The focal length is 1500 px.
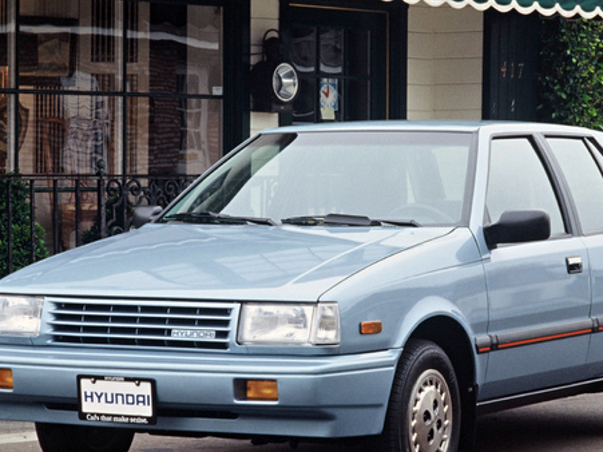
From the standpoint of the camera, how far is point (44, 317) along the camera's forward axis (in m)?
6.30

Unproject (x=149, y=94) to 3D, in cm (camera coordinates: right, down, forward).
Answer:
(-131, -113, 1286)

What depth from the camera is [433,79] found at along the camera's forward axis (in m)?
15.6

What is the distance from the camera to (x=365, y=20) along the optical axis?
14.8 m

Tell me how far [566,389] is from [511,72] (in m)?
8.06

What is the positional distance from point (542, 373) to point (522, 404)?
18cm

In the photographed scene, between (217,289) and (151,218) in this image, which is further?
(151,218)

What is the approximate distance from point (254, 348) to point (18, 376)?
1052mm

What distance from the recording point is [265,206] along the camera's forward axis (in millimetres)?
7252

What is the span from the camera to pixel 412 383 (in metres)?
6.23

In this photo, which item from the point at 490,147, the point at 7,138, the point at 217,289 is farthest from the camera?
the point at 7,138

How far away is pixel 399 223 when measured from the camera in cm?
690

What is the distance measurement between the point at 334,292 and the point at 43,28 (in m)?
6.87

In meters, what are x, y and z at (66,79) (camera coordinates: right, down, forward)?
(-1.93, -1.20, 12.32)

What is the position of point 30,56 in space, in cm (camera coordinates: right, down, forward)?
(-219, -136, 1212)

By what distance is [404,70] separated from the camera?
15142 millimetres

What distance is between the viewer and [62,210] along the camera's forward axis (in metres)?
12.2

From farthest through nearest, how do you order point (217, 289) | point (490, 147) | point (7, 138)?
point (7, 138) > point (490, 147) > point (217, 289)

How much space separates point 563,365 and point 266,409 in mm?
2085

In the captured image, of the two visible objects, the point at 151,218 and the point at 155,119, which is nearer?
the point at 151,218

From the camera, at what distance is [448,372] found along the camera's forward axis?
6512 millimetres

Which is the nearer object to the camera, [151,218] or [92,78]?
[151,218]

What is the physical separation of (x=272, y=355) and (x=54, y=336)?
3.24 ft
